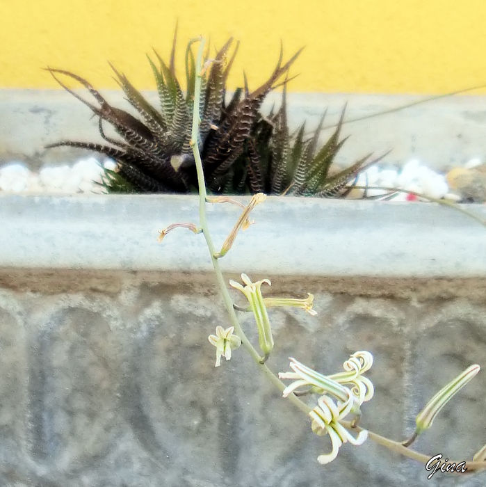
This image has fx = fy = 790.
Q1. The dried flower at x=240, y=224 length (cm)? Leave out the unit.
A1. 2.6

Q2. open gripper how much for the small white flower at x=333, y=426 (cm)? Leave out the unit.
A2. 1.8

Q3. How long is the zebra plant succulent at x=219, y=141 (cm)? Leave out the unit.
A3. 17.2

Q4. camera to the curved green stem at x=210, y=241 distance pls
I need it in cm. Leave out the unit.
A4. 27.0

